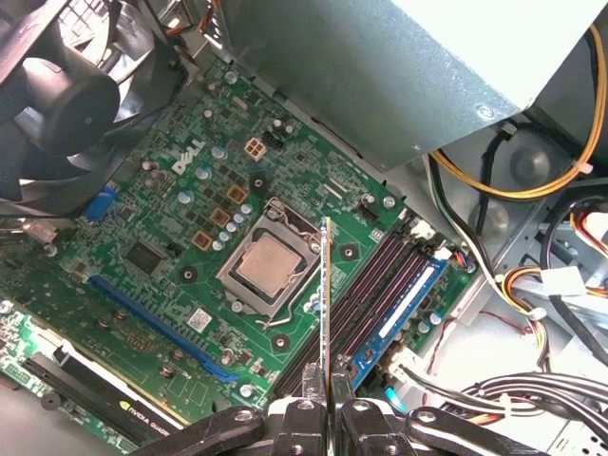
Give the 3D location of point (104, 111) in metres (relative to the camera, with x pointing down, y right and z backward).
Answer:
(-0.049, -0.080, -0.150)

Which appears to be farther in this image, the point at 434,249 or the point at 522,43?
the point at 434,249

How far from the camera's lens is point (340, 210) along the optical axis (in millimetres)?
252

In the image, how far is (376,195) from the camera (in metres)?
0.25

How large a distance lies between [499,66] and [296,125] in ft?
0.50

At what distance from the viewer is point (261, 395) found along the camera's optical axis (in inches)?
9.83

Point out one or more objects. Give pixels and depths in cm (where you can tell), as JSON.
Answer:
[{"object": "processor socket", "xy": [265, 266], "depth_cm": 24.3}, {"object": "black fan", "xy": [66, 104], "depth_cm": 12.9}, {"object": "expansion card", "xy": [85, 389]}, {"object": "grey power supply", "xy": [427, 67], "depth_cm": 12.5}]

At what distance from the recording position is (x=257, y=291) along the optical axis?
0.24 metres

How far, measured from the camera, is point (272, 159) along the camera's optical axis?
0.812 ft

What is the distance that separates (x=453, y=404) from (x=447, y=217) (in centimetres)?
11.6

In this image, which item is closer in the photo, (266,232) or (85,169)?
(85,169)

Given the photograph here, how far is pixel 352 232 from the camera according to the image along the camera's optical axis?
253 mm

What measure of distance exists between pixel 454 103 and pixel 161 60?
127 mm

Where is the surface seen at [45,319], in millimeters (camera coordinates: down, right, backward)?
(39, -117, -169)

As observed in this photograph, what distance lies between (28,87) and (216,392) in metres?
0.18

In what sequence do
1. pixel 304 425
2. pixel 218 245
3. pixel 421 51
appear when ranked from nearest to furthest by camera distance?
pixel 304 425
pixel 421 51
pixel 218 245

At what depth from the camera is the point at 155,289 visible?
9.60 inches

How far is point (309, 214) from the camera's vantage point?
25.0cm
